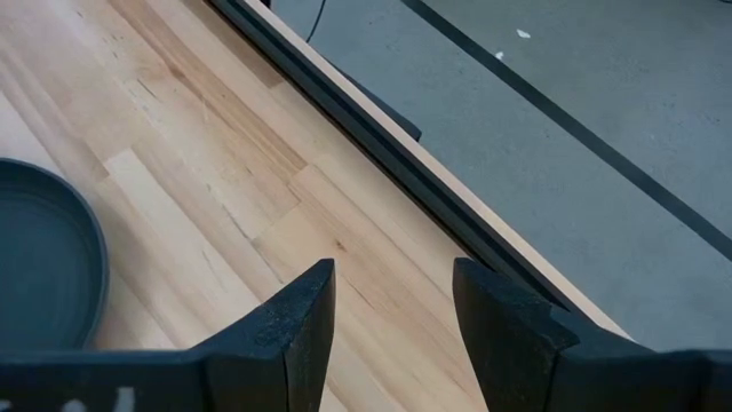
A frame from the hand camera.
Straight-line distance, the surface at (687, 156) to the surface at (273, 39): 173 centimetres.
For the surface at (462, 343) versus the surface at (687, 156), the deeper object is the surface at (687, 156).
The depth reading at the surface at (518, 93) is 146 centimetres.
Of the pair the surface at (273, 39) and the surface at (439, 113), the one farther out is the surface at (439, 113).
